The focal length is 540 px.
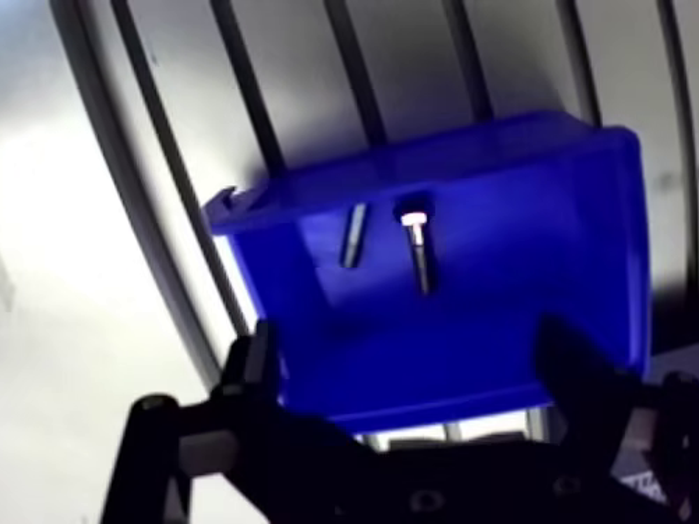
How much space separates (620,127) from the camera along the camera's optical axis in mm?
156

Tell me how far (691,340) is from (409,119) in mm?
180

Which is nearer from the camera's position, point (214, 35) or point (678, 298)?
point (214, 35)

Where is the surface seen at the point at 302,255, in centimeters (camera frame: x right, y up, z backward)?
(-2.3, 0.3, -26.0)

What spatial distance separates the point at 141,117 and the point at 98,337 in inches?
5.31

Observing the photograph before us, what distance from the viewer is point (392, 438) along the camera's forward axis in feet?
1.020

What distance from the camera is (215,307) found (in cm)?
28.8

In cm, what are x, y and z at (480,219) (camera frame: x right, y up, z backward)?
(6.2, 2.0, -24.7)

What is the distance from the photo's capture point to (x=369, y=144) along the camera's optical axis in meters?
0.242

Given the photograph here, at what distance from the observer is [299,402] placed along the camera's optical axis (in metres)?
0.236

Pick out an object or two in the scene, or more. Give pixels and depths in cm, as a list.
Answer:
- blue bin (565, 209): 23.9 cm

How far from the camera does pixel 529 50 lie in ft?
0.701

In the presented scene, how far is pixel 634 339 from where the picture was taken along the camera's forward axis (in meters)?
0.187

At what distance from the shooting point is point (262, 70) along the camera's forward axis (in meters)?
0.231

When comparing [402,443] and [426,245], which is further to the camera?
[402,443]

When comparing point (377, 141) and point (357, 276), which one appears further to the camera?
point (357, 276)

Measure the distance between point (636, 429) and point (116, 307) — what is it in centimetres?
26.2

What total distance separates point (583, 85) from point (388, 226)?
0.116 m
